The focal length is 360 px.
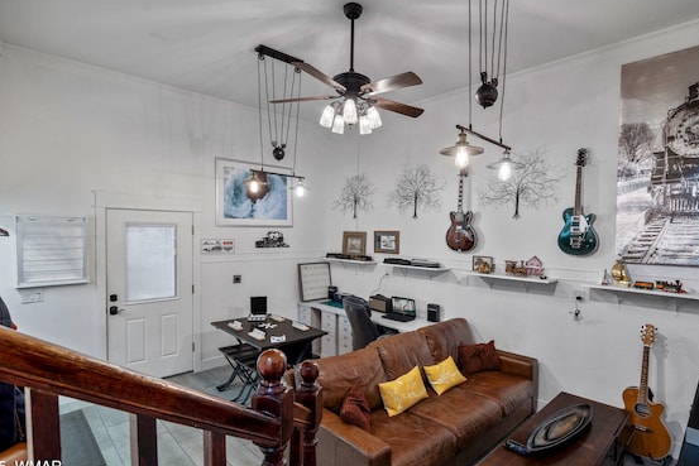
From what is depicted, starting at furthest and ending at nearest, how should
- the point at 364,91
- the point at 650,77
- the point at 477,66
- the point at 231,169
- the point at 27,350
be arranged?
1. the point at 231,169
2. the point at 477,66
3. the point at 650,77
4. the point at 364,91
5. the point at 27,350

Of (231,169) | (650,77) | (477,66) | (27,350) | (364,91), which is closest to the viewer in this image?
(27,350)

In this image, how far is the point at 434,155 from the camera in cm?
459

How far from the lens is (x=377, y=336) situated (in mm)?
4127

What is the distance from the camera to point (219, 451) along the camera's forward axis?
877mm

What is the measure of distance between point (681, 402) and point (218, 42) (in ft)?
16.5

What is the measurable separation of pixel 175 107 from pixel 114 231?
1636 mm

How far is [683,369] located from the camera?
9.40ft

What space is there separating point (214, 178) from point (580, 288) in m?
4.41

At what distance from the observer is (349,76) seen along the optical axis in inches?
98.3

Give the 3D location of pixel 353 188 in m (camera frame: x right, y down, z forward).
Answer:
(0.07, -0.69, 5.67)

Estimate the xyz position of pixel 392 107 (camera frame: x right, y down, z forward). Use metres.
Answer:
(0.34, -0.97, 2.79)

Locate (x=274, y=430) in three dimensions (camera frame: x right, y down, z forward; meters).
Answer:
(-0.18, 0.48, 0.91)

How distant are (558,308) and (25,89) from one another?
563 cm

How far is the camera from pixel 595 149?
3.31 meters

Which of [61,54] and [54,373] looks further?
[61,54]

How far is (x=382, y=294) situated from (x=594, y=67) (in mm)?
3572

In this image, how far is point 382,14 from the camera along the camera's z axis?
2.81 m

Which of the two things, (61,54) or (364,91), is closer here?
(364,91)

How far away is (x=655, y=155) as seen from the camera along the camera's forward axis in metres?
3.00

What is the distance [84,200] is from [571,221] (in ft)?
16.2

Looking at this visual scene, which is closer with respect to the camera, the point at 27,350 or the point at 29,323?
the point at 27,350

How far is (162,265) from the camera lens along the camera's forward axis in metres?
4.50
